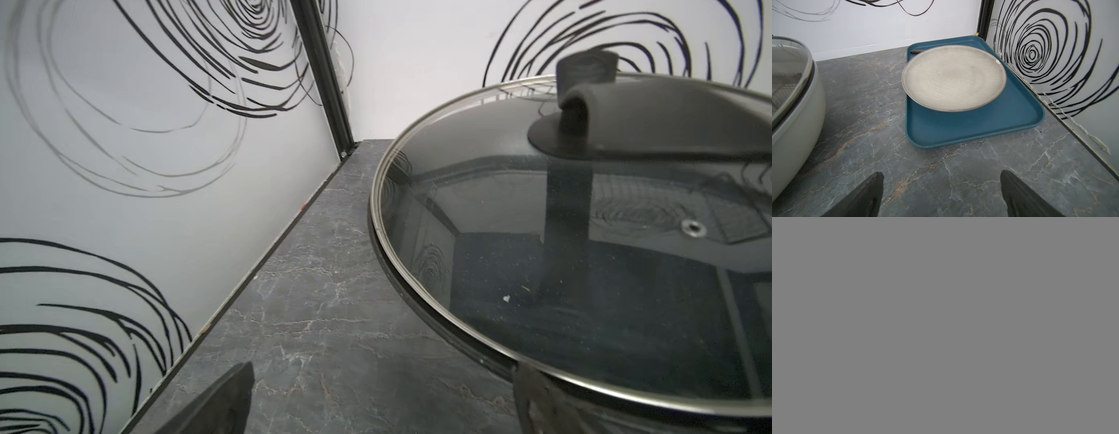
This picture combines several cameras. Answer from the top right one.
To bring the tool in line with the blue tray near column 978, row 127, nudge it right.
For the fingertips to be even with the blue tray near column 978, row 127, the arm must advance 3.8 in.
